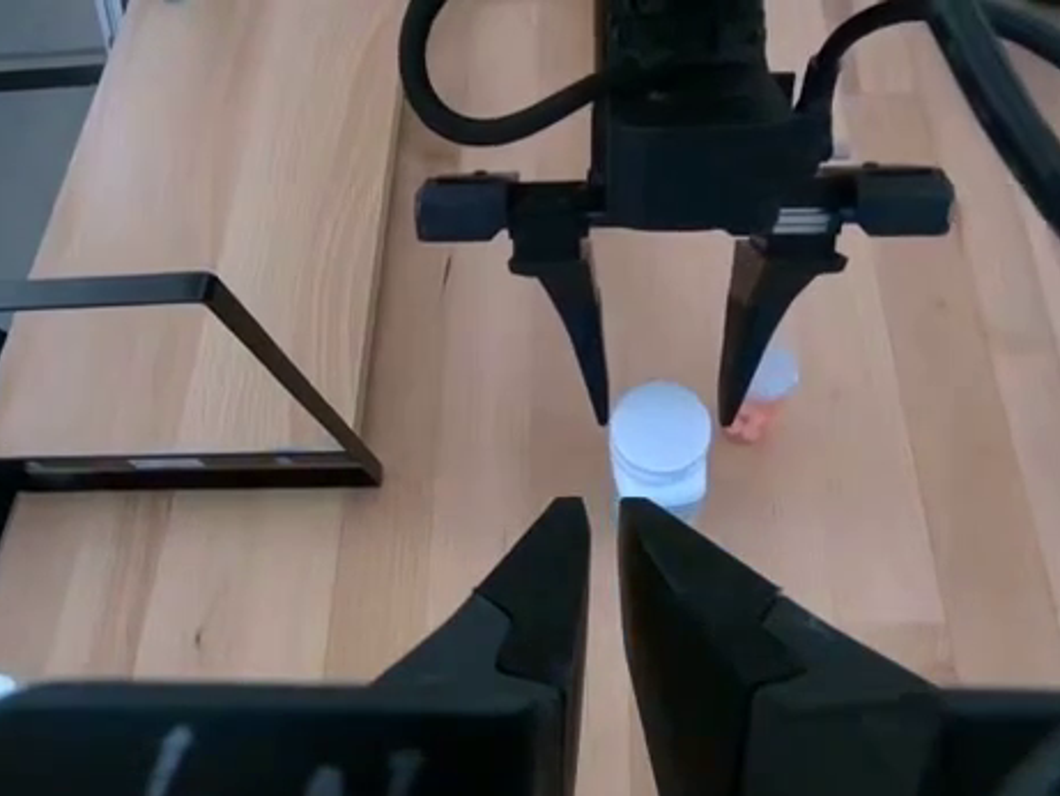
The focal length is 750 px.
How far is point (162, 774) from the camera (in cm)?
3.5
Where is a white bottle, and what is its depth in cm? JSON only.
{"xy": [661, 415], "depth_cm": 29.0}
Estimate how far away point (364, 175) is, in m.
0.42
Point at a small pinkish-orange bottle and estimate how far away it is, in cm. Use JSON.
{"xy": [773, 383], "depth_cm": 31.6}
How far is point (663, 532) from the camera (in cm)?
9.3
